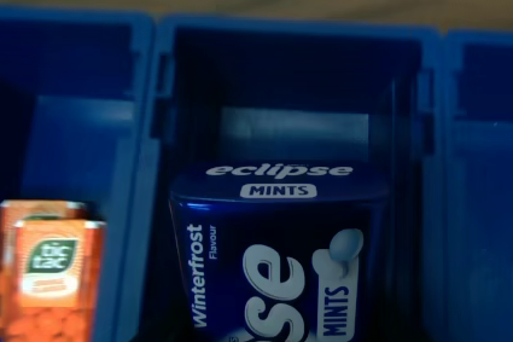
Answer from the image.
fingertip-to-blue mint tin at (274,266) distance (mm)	38
